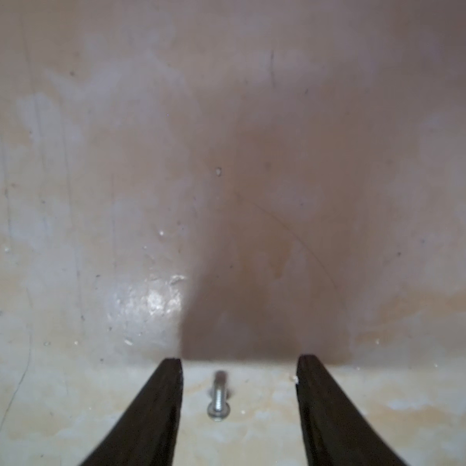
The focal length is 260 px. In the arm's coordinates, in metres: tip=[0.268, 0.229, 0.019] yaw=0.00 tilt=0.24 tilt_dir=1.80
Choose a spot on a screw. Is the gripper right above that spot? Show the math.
Screw: pixel (219, 410)
Where the gripper would land: (238, 358)
Offset right in the picture ~ -0.008 m
Offset up in the picture ~ -0.025 m
Picture right, in the arm's axes = (cos(yaw), sin(yaw)) = (cos(0.00), sin(0.00)) = (1.000, 0.000)
Picture up, in the arm's axes = (-sin(yaw), cos(yaw)) = (0.000, 1.000)
Move = offset right * picture right + offset up * picture up = -0.008 * (1.000, 0.000) + (-0.025) * (0.000, 1.000) = (-0.008, -0.025) m
New position = tip + move = (0.268, 0.229) + (-0.008, -0.025) = (0.260, 0.204) m
Distance to move = sqrt((-0.008)**2 + (-0.025)**2) = 0.026 m
Lined up (within 0.02 m)? 0.026 >= 0.02, so no
